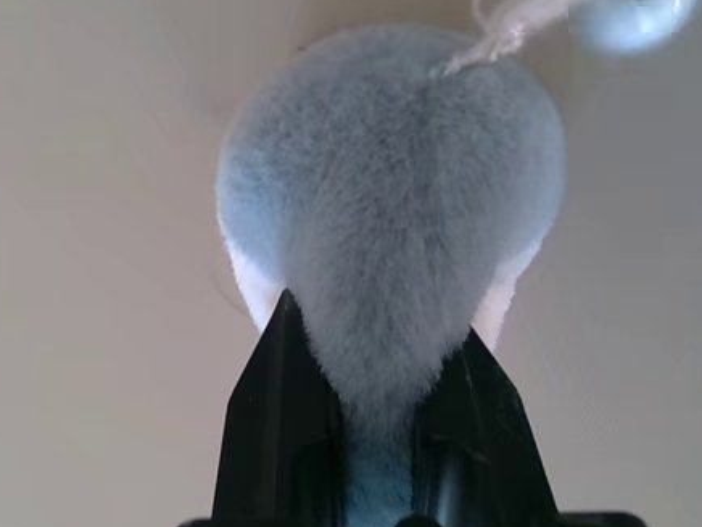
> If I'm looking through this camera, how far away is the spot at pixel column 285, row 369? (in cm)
9.1
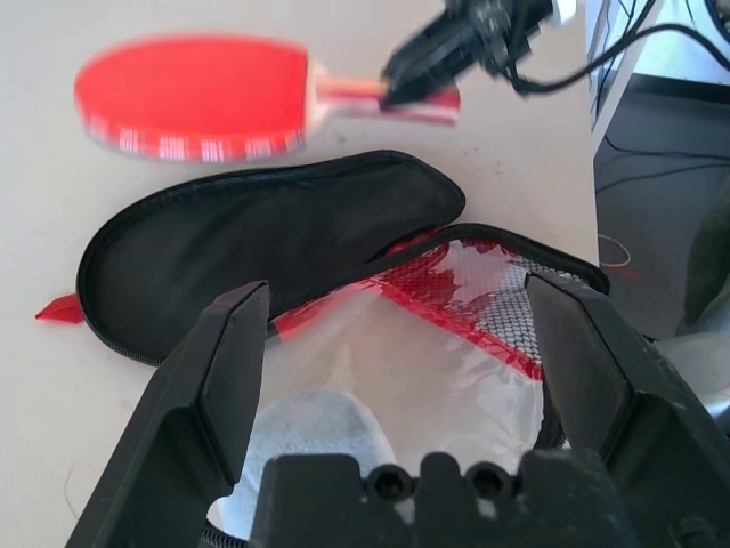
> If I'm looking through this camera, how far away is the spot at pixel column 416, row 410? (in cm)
26.6
